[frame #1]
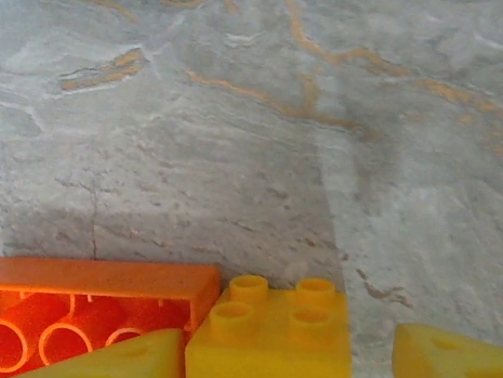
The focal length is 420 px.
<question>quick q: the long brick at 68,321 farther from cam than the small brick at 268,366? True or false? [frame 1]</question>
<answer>true</answer>
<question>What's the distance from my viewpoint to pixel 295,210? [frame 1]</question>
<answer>about 10.5 centimetres</answer>
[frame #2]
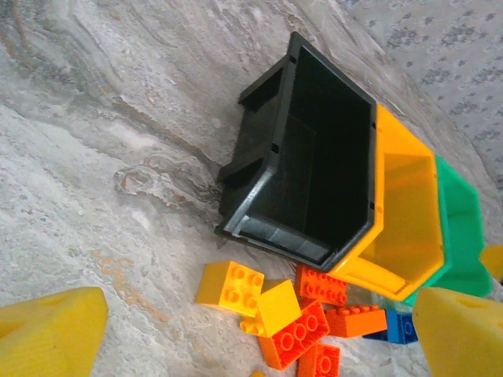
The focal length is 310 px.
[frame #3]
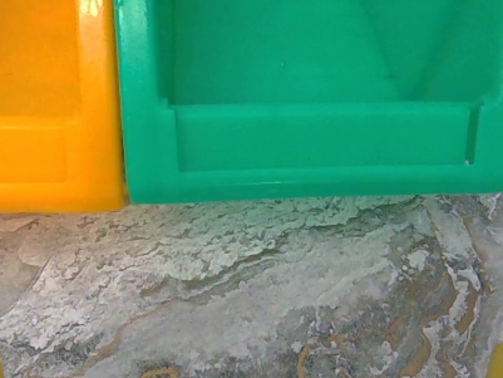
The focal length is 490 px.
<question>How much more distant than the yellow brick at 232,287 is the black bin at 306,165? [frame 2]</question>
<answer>about 13.3 centimetres</answer>
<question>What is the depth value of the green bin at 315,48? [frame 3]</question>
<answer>about 23.3 centimetres</answer>
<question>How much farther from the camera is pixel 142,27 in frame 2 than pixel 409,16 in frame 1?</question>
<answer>17.5 centimetres</answer>
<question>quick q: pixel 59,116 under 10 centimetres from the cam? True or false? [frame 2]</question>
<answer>false</answer>
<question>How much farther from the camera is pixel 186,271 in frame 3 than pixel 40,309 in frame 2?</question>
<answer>8.9 centimetres</answer>
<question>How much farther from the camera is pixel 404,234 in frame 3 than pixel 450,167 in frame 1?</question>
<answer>8.0 centimetres</answer>
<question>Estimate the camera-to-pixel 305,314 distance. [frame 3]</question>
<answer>about 15.6 centimetres</answer>
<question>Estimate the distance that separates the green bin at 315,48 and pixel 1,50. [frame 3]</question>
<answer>about 14.7 centimetres</answer>
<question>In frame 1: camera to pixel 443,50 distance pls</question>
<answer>about 9.3 centimetres</answer>
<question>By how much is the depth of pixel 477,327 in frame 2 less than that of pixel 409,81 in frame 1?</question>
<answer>2.8 centimetres</answer>
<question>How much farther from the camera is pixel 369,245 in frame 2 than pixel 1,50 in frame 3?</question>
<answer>15.5 centimetres</answer>
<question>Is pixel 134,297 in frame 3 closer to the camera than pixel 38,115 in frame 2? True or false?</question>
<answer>true</answer>
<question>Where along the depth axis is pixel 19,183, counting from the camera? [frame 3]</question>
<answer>about 14.1 centimetres</answer>
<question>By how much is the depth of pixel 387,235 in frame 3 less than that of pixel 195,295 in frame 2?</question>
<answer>6.2 centimetres</answer>
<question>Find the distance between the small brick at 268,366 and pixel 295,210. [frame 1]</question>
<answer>about 4.0 centimetres</answer>
